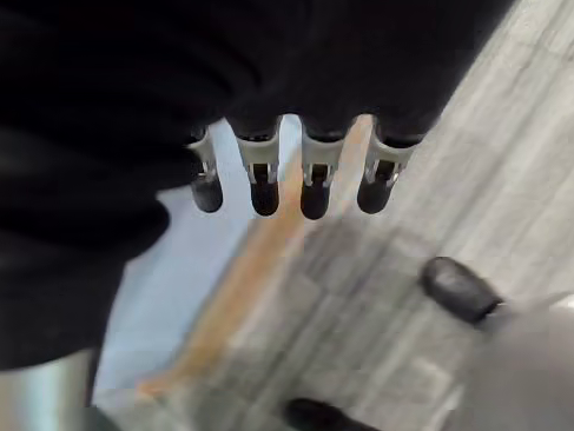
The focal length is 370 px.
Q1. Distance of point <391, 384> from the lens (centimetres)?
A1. 56 centimetres

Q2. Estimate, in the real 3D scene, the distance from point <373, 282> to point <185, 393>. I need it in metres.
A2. 0.39 metres

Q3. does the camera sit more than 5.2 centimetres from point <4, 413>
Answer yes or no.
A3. yes

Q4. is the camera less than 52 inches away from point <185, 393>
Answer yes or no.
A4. yes

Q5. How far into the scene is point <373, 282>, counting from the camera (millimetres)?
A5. 584 millimetres

